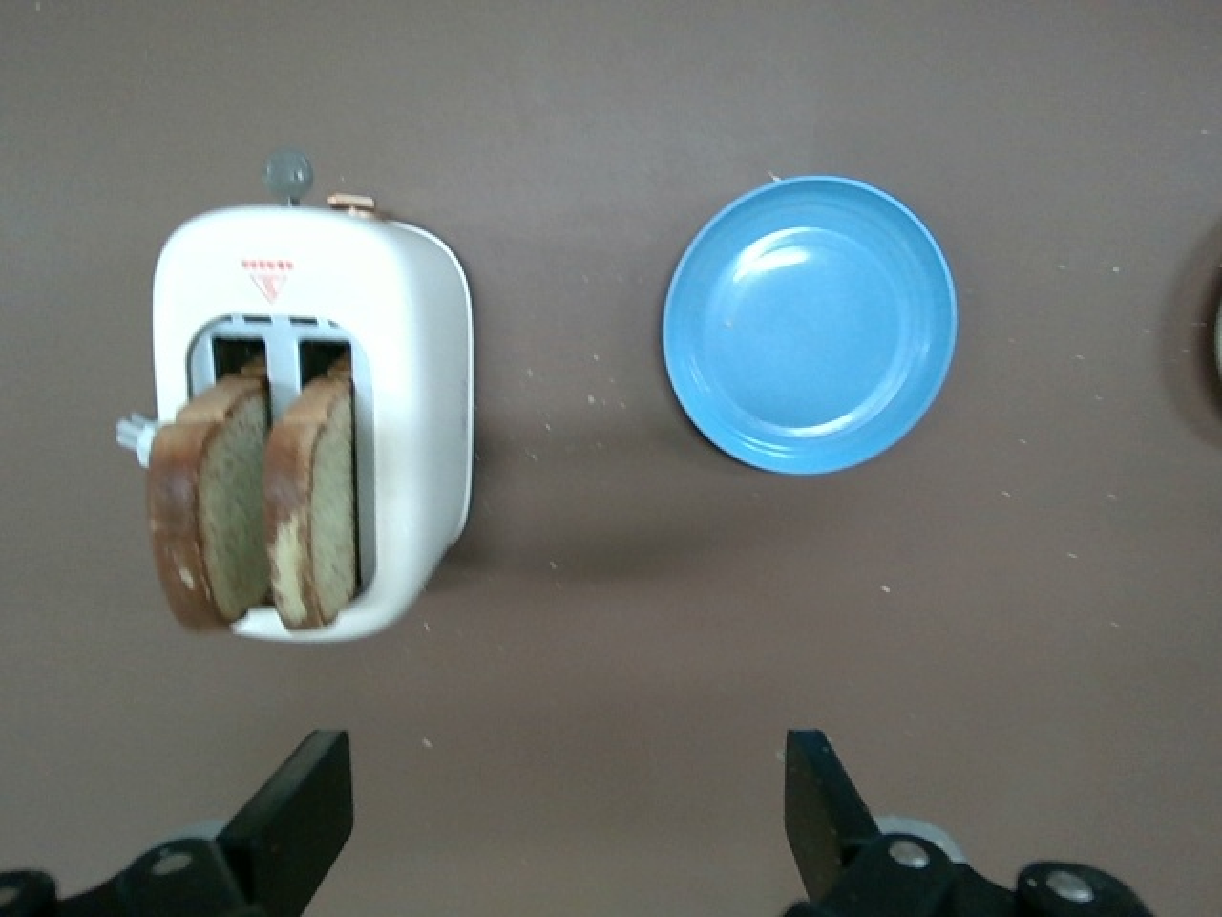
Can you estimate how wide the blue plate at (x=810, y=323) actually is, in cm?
about 20.0 cm
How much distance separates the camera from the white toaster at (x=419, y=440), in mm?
about 378 mm
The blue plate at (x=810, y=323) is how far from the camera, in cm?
about 51.3 cm
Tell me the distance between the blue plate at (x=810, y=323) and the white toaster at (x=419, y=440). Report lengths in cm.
about 28.5 cm
